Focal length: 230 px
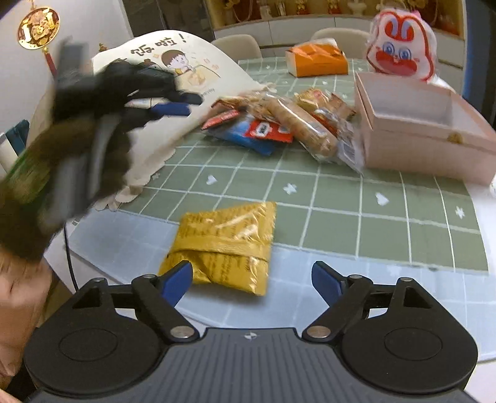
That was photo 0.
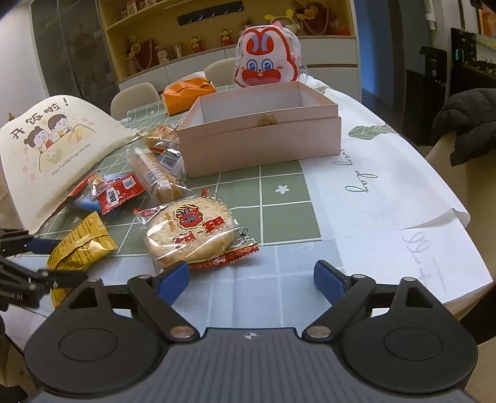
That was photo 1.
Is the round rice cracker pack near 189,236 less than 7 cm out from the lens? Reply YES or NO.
NO
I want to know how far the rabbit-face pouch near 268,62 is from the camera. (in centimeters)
approximately 55.0 cm
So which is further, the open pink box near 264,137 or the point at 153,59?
the point at 153,59
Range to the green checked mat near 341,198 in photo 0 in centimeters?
approximately 22.8 cm
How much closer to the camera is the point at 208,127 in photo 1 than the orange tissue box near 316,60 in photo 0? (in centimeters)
24.6 cm
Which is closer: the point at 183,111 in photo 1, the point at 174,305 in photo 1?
the point at 174,305 in photo 1
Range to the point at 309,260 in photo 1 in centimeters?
approximately 17.2 cm
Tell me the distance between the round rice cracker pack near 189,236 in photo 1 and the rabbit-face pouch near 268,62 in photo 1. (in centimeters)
approximately 57.4 cm
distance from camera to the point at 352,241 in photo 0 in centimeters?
approximately 19.3 cm
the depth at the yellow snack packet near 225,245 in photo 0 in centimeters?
approximately 18.6 cm
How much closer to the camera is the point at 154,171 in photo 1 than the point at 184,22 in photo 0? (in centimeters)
112.0 cm
